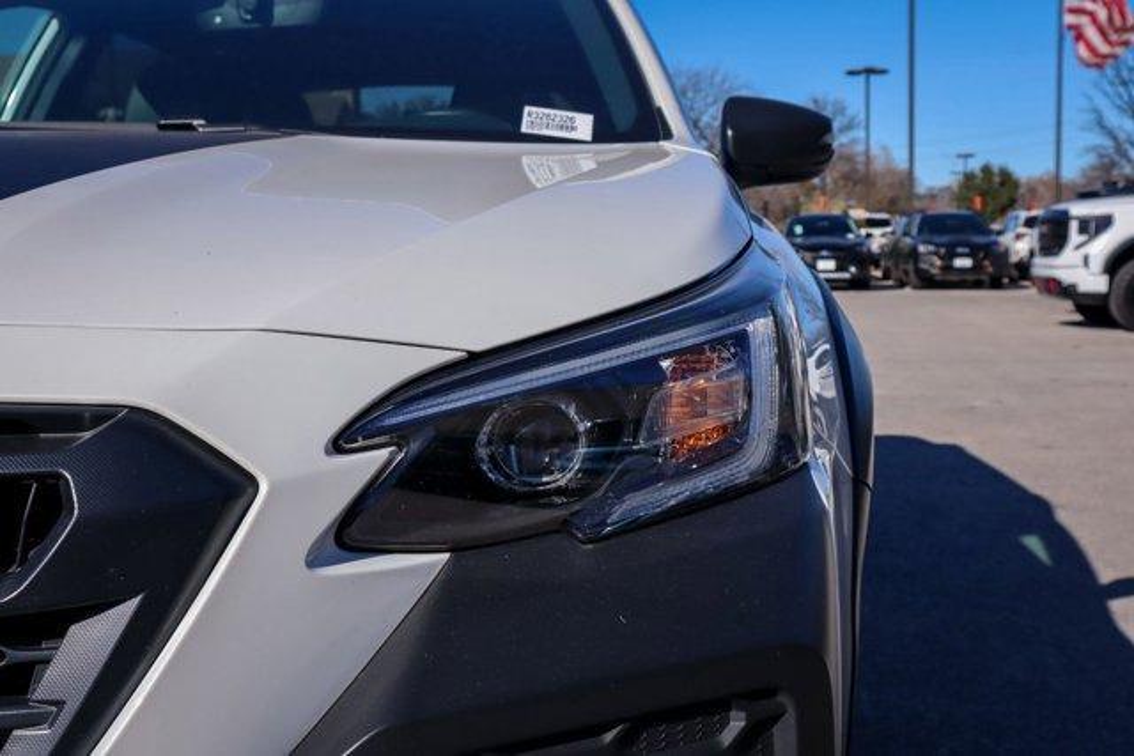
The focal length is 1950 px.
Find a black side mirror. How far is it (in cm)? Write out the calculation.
Position in the image: (775, 142)
Edges: (722, 135), (833, 149)
Apparent size = √((833 − 722)² + (149 − 135)²) = 112 px
Real size ≈ 23.0 cm
Distance = focal length × real size / apparent size = 1950 × 23.0 / 112 = 400.4 cm
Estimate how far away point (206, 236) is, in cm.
363.2
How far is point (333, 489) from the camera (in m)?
3.58
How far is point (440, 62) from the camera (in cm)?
395.1
